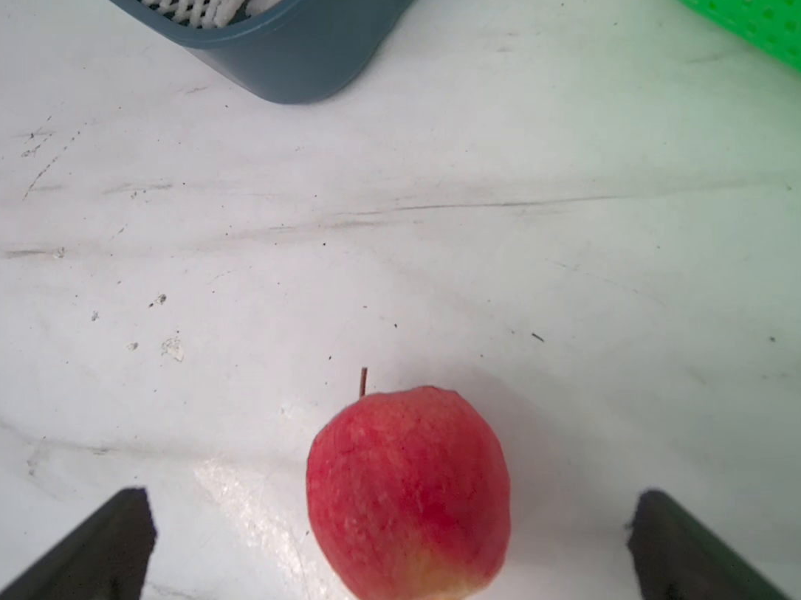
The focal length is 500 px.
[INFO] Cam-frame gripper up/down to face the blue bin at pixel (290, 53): up
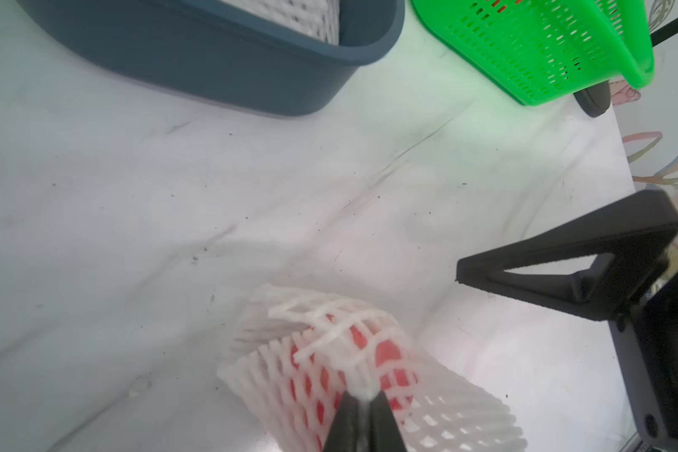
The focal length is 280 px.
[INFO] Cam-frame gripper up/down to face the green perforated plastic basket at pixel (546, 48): up
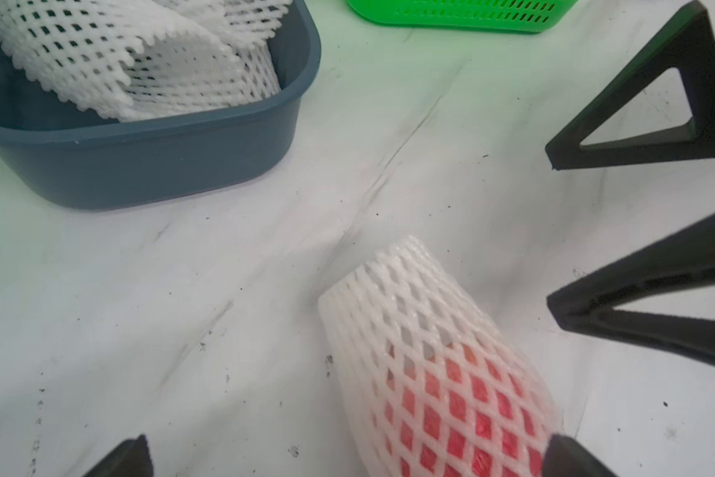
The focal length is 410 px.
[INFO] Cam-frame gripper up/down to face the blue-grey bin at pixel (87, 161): up
